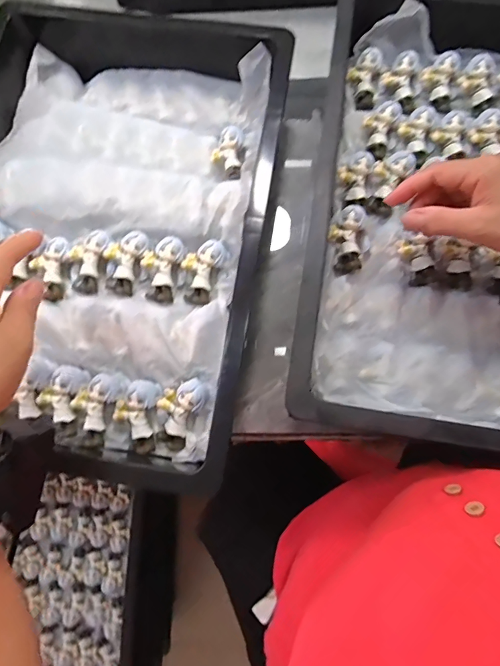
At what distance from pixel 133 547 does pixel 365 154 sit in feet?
2.19

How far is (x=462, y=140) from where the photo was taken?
1.376 feet

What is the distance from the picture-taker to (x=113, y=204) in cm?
40.3

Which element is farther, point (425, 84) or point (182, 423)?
point (425, 84)

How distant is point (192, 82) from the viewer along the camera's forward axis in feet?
1.53

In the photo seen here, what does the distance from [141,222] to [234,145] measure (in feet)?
0.42

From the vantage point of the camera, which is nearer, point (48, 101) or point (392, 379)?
point (392, 379)

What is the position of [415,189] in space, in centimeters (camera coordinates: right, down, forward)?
(13.6, -11.7, 33.7)

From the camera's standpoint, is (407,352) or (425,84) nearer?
(407,352)

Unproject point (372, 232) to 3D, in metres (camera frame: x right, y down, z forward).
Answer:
(0.126, -0.103, 0.421)

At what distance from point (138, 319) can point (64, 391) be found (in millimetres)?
89

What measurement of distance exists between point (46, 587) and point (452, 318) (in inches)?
31.81

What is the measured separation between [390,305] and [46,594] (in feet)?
2.56

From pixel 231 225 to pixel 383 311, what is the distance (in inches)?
6.67

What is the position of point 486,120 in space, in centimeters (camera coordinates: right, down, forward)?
(23.8, -21.4, 41.2)

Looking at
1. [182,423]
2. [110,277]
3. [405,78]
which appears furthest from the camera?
[405,78]

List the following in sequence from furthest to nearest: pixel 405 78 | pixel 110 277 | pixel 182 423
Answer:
pixel 405 78 → pixel 110 277 → pixel 182 423

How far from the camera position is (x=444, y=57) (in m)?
0.43

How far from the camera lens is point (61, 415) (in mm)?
357

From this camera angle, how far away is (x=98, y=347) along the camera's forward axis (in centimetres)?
37.7

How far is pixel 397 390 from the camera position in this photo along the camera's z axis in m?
0.38

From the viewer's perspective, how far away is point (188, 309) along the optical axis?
39.5cm

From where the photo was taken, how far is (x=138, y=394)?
35.3 cm
